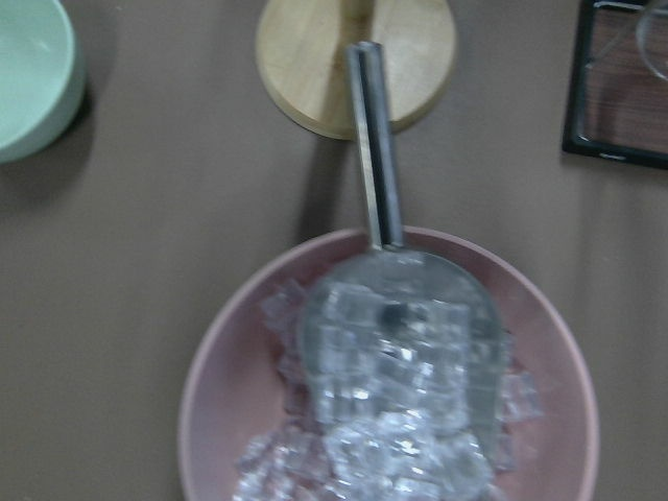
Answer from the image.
Point (89, 241) is how far from the camera? Answer in a sentence.
From the viewpoint of this photo, point (89, 241) is 0.346 meters away.
Estimate depth: point (626, 74). Answer in a sentence.
From where the picture was taken, point (626, 74) is about 0.358 meters away.
Tell me the depth offset from point (221, 432) to point (588, 90). Answer in a sentence.
Taking point (221, 432) as the reference, point (588, 90) is farther away by 0.091 meters.
From this vantage point, how far off is point (534, 399)? Answer in a sentence.
In camera coordinates, point (534, 399) has a depth of 0.275 meters.
Depth estimate for point (562, 300), please. Answer in a sentence.
Along the camera's viewing axis, point (562, 300) is 0.338 meters out.
Depth estimate for point (127, 364), please. Answer in a sentence.
Measured from the camera, point (127, 364) is 0.332 meters away.
